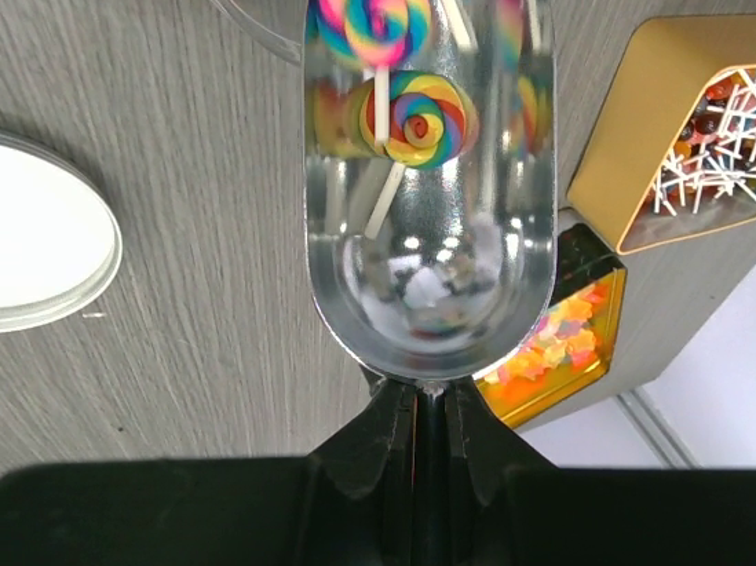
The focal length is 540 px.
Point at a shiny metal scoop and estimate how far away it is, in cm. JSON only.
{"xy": [430, 302], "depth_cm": 12.1}
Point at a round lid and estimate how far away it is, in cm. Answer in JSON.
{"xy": [59, 232], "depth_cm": 19.8}
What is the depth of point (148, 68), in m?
0.173
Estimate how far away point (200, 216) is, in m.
0.224
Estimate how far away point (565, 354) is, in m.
0.451
